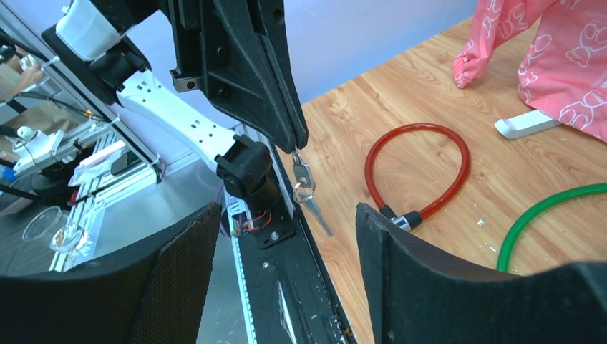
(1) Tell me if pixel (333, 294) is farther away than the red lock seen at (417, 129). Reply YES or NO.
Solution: NO
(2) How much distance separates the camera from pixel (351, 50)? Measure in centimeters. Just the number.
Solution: 77.2
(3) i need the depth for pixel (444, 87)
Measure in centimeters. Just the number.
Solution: 63.2
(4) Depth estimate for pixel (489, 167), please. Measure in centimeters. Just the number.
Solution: 47.5
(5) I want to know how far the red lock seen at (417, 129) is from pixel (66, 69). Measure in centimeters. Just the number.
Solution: 68.7
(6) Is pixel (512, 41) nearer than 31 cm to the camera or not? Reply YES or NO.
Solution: NO
